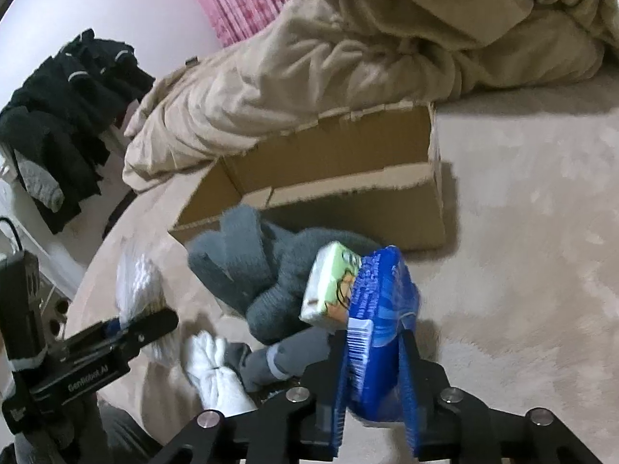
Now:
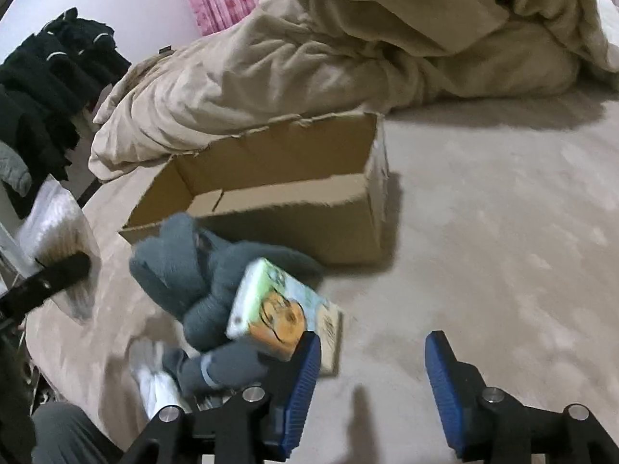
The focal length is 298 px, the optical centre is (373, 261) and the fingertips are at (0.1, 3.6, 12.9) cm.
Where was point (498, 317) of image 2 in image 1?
[562, 291]
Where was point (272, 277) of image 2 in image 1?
[346, 259]
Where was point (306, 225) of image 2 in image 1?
[371, 211]
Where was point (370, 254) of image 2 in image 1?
[435, 238]
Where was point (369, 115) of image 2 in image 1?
[419, 106]
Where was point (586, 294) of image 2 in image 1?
out of view
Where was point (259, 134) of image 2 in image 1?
[308, 131]
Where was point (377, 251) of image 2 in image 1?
[442, 234]
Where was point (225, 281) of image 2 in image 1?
[294, 268]
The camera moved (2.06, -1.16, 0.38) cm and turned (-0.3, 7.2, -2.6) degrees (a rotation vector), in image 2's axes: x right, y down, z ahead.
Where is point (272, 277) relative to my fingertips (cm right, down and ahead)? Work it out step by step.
Match in image 1: (346, 259)
Lens distortion: too large to triangulate
Estimated depth: about 15.4 cm
Right of the camera: about -5.4 cm
Down from the camera: about 0.8 cm
From the fingertips = (right, down, depth) - fingertips = (-5.4, 0.8, 15.4) - (0.1, 3.6, 12.9) = (-5.5, -2.8, 2.5) cm
Between the fingers? no
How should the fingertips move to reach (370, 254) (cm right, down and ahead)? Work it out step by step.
Match in image 1: (435, 238)
Lens distortion: small
Without the rotation = (435, 238) rotated by (0.3, -7.2, 2.6) degrees = (398, 239)
Shift in x = 398 - 370 = 28 px
Pixels from centre = 398 - 373 = 25 px
Depth = (focal length * move right - pixels from centre * move ahead) / shift = (298 * 2.06 - 25 * 0.38) / 28 = (613.88 - 9.5) / 28 = 604.38 / 28 = 21.6 cm
Right of the camera = (x - centre x) * depth / focal length = (370 - 373) * 21.6 / 298 = -0.2 cm
Down from the camera = (y - centre y) * depth / focal length = (254 - 261) * 21.6 / 298 = -0.5 cm
From the fingertips = (right, down, depth) - fingertips = (-0.2, -0.5, 21.6) - (0.1, 3.6, 12.9) = (-0.3, -4.1, 8.7) cm
Between the fingers? no
